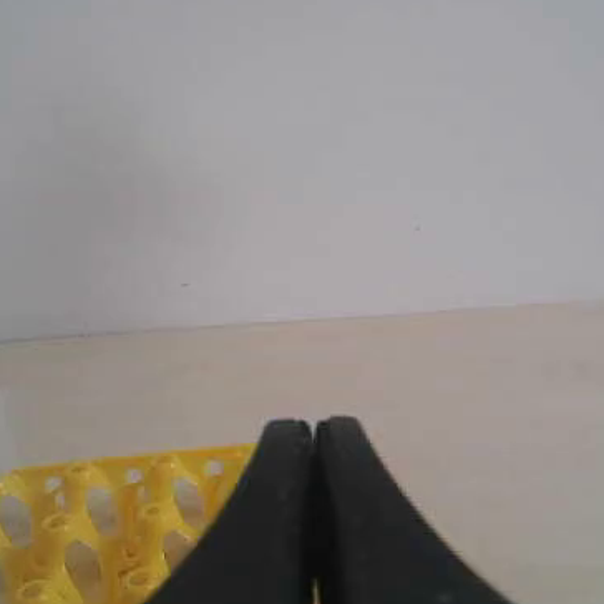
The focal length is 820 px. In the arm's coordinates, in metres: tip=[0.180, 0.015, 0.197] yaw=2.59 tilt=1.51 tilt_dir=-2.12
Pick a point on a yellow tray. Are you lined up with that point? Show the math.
Yellow tray: pixel (62, 551)
Spot straight below the gripper: below the picture
Error right in the picture ~ -0.120 m
Error up in the picture ~ 0.197 m
Picture right, in the arm's axes = (cos(yaw), sin(yaw)) = (cos(2.59), sin(2.59)) = (-0.852, 0.524)
Picture up, in the arm's axes = (-sin(yaw), cos(yaw)) = (-0.524, -0.852)
Move = error right * picture right + error up * picture up = -0.120 * (-0.852, 0.524) + 0.197 * (-0.524, -0.852) = (-0.001, -0.231) m
Goal = tip + move = (0.180, 0.015) + (-0.001, -0.231) = (0.179, -0.216) m
Distance to move = sqrt((-0.001)**2 + (-0.231)**2) = 0.231 m
Lined up (within 0.02 m)? 0.231 >= 0.02, so no
